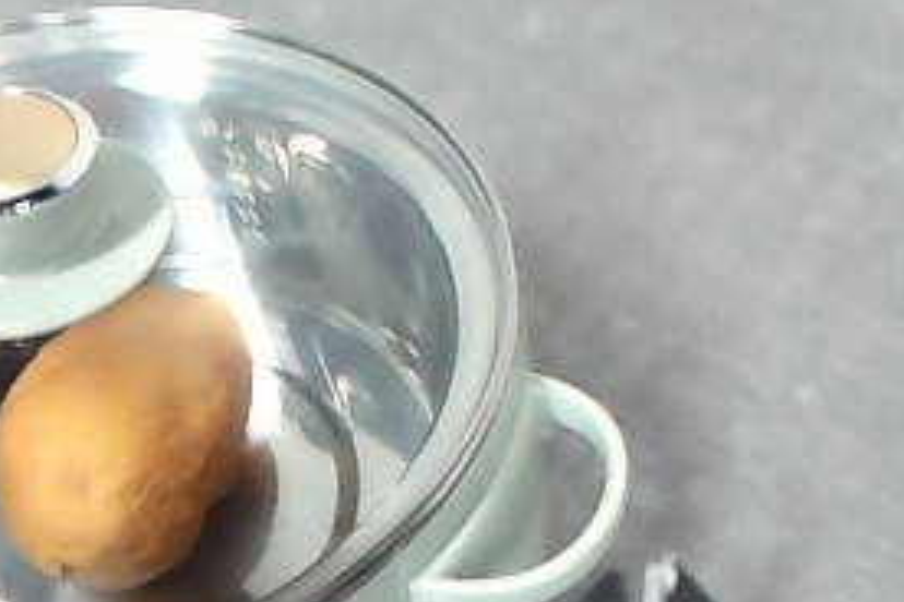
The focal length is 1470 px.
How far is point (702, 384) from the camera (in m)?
0.545
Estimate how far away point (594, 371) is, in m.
0.549
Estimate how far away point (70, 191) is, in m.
0.335
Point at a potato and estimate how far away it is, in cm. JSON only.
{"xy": [119, 426], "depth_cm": 39.8}
